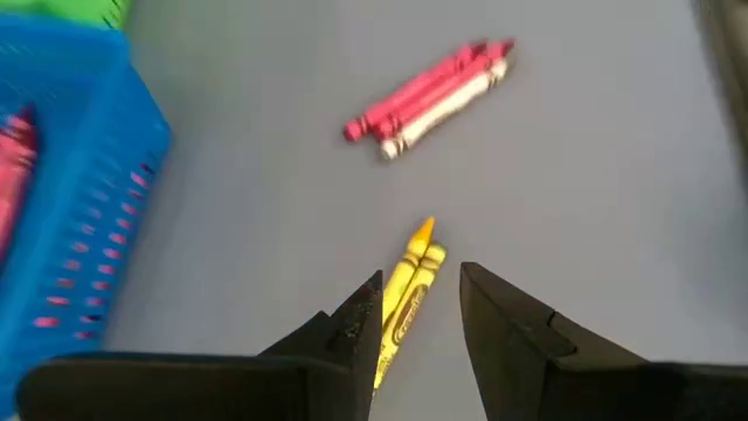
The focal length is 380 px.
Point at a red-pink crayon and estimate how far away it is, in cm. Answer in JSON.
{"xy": [359, 126], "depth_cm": 18.9}
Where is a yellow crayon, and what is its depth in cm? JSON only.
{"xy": [393, 333], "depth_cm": 16.4}
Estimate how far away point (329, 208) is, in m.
0.186
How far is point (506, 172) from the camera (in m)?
0.189
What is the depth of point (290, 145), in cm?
19.5
